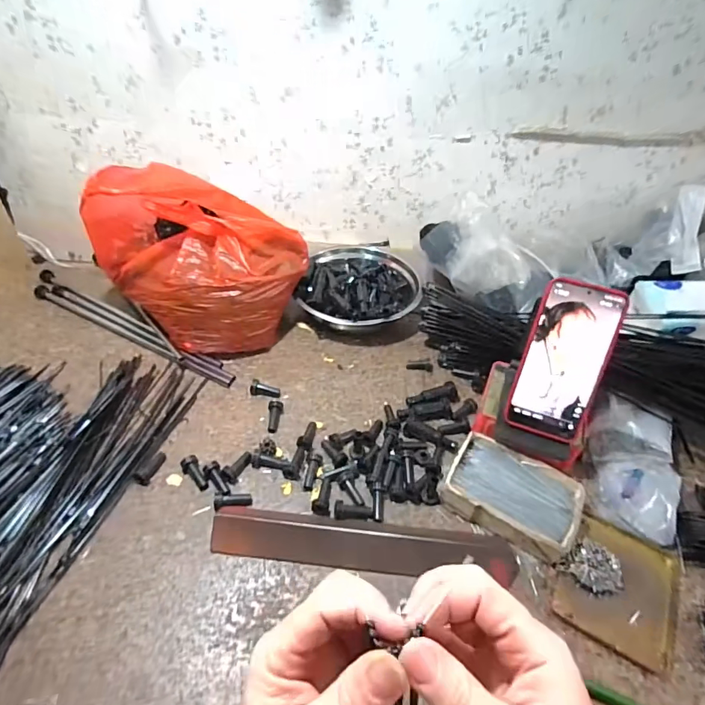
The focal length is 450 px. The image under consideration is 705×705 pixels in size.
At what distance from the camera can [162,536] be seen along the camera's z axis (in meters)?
0.444

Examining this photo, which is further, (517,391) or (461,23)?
(461,23)

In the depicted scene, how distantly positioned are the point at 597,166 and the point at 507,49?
232 mm

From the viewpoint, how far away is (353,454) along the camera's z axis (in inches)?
20.62

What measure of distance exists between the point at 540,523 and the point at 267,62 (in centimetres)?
66.6

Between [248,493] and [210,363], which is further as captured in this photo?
[210,363]

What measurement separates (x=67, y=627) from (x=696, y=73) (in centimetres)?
96.0

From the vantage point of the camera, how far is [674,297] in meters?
0.625

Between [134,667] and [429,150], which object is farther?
[429,150]

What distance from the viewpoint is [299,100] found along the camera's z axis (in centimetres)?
65.0

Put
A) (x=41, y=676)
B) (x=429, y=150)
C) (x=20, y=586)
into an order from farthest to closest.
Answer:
(x=429, y=150), (x=20, y=586), (x=41, y=676)

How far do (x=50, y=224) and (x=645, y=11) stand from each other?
36.79 inches

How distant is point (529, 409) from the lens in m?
0.490

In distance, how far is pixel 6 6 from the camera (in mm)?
574

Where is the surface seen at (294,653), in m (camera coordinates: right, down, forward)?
(-0.026, 0.136, 0.204)

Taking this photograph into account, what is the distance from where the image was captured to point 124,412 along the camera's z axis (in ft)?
1.785

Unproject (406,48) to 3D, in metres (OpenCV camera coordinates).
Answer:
(0.072, -0.404, 0.598)

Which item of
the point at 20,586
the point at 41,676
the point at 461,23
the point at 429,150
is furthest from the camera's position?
the point at 429,150

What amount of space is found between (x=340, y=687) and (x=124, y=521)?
35.0 centimetres

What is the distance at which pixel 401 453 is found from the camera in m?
0.523

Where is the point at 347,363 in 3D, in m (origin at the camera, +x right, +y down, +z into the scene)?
(-0.007, 0.016, 0.642)

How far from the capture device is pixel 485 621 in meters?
0.202

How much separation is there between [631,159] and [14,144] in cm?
95.2
